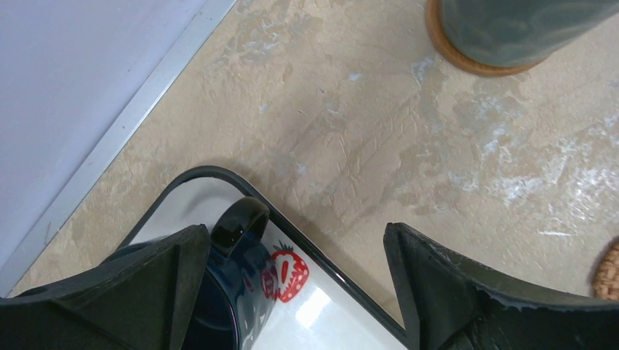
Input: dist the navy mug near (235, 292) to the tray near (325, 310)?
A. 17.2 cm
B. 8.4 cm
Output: B. 8.4 cm
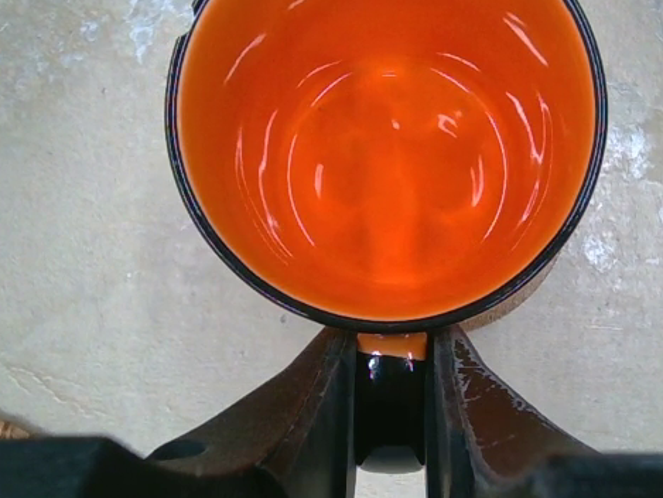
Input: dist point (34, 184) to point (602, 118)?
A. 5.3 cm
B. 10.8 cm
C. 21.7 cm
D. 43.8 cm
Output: C. 21.7 cm
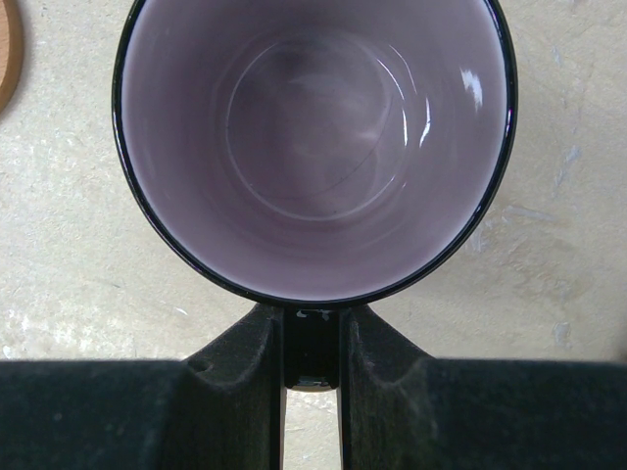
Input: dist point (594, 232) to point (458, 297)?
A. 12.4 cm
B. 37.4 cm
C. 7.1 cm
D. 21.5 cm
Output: C. 7.1 cm
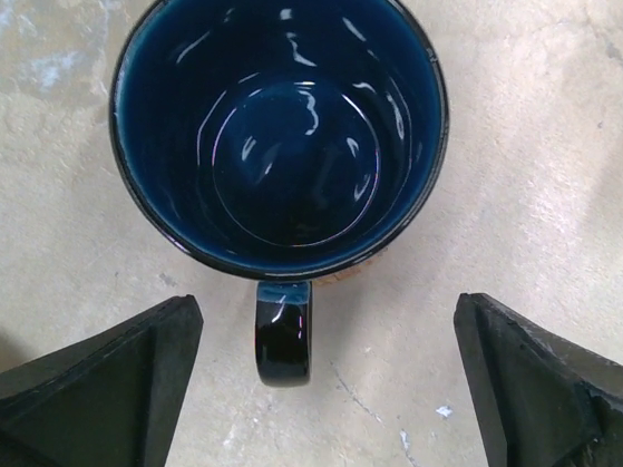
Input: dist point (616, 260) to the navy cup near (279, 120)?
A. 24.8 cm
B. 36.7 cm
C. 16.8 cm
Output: C. 16.8 cm
